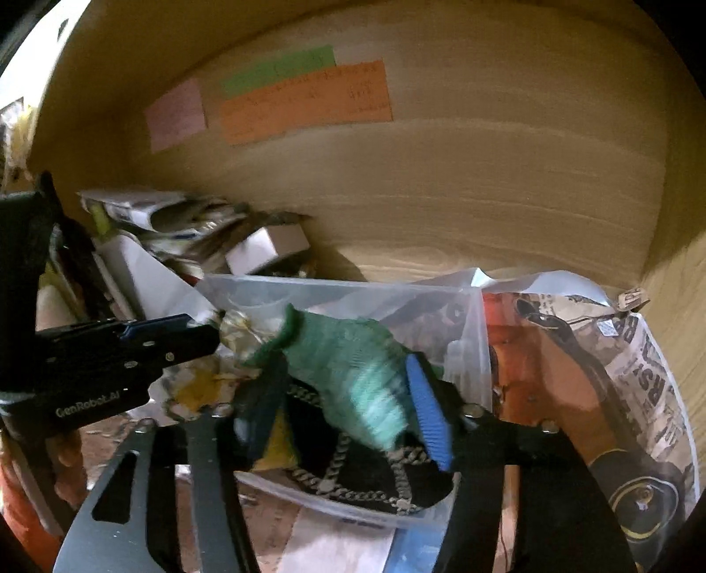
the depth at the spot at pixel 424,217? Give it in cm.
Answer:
Close to 26.8 centimeters.
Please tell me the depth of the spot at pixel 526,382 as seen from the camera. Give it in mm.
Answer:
It's about 193 millimeters away.
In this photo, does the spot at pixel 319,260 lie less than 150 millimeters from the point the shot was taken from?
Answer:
no
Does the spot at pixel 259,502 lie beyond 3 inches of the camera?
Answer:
yes
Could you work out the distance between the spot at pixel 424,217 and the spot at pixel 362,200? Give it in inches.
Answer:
The distance is about 2.7 inches.
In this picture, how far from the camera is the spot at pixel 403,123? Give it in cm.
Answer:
21.6 centimeters.
